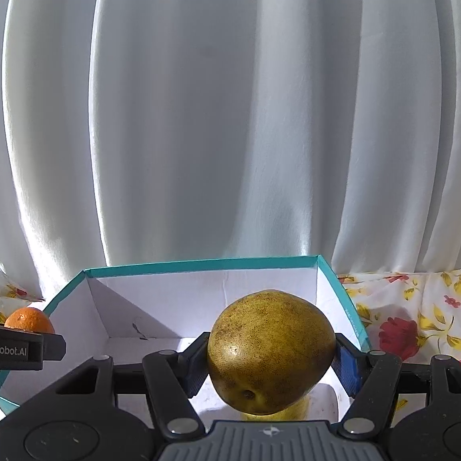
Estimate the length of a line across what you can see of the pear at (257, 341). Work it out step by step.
Real size: about 4.6 cm
Edges: (224, 309), (309, 391)
Size in pixels = sqrt((309 - 224)^2 + (391 - 309)^2) = 118 px
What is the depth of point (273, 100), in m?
0.324
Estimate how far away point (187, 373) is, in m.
0.095
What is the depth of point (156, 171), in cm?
34.8
